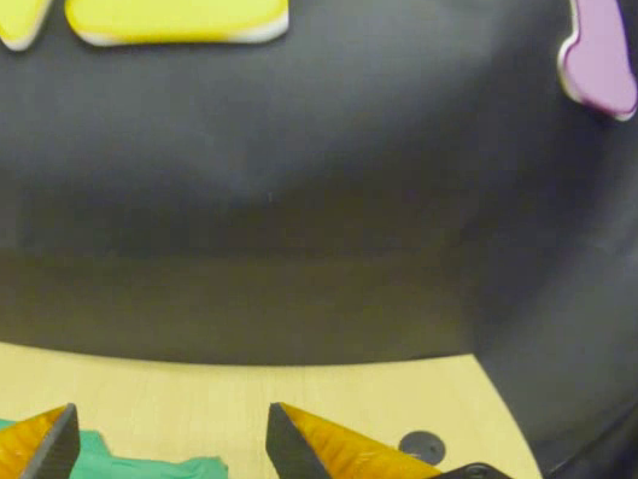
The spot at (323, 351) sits 15 inches from the camera.
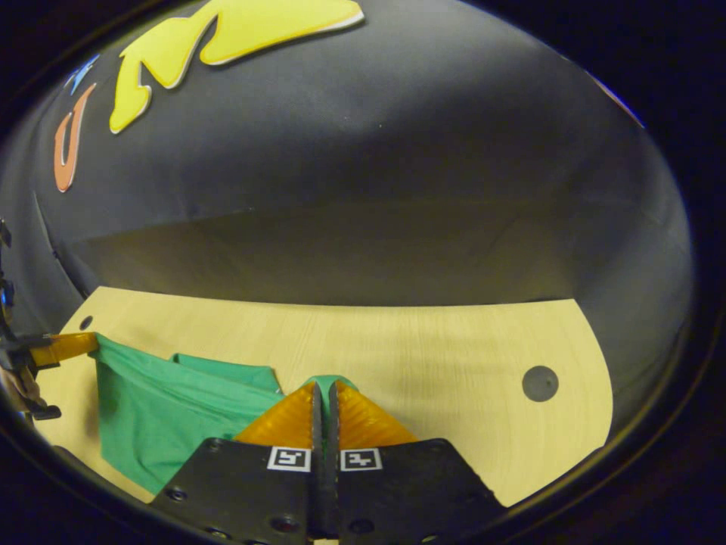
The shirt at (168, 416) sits 6 inches from the camera.
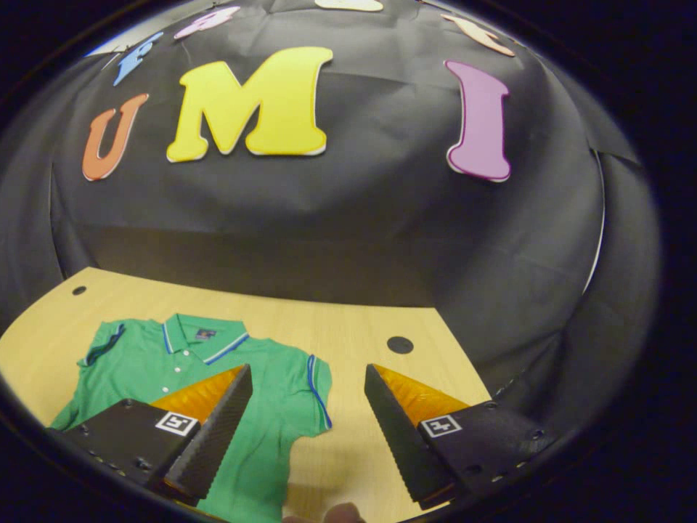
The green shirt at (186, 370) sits 10 inches from the camera.
